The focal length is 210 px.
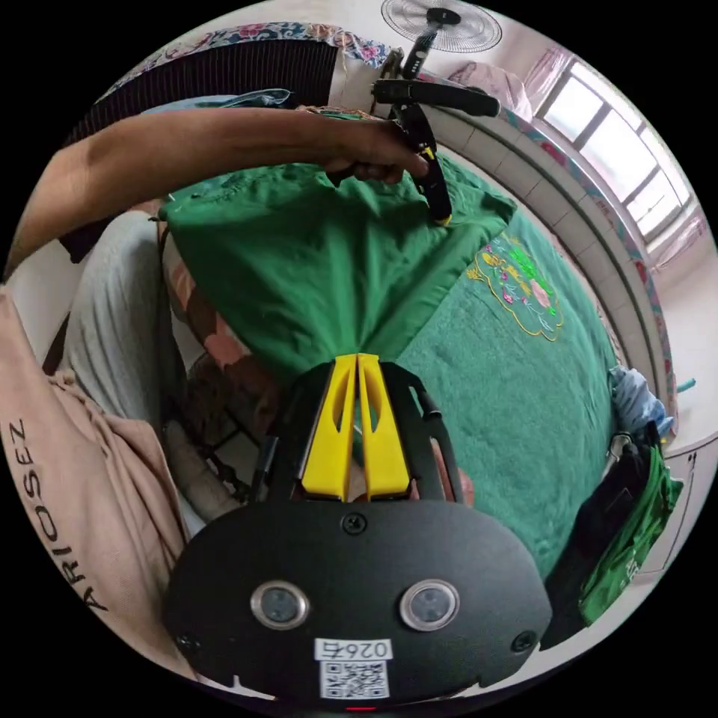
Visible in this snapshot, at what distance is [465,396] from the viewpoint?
0.272 meters

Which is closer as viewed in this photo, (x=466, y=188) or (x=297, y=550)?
(x=297, y=550)

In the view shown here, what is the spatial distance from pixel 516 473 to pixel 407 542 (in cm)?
34.1

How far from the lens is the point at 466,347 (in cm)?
29.6

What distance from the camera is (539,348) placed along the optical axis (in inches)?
13.26

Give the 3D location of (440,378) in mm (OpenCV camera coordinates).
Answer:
(107, 18, 270)

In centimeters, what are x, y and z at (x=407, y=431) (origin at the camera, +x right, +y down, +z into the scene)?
(1.8, 2.5, 7.6)

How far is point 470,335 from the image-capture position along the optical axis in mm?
305

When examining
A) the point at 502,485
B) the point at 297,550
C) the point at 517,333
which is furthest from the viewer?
the point at 517,333

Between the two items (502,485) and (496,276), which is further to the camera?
(496,276)

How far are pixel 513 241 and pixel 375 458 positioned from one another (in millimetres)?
677

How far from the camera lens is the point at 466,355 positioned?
292 millimetres

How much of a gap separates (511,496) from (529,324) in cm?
32.9

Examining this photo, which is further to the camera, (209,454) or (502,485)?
(209,454)

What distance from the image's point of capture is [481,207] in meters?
0.397

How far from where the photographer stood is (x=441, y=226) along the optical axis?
0.308m

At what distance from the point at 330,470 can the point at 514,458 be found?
336 mm

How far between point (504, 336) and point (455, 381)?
0.505 ft

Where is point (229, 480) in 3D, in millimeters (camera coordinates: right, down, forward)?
(-254, 221, 320)

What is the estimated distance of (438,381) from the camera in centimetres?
26.8

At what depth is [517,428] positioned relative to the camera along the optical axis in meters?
0.276

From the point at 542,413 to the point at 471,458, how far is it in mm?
193

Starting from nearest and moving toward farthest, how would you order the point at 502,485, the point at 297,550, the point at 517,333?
the point at 297,550
the point at 502,485
the point at 517,333
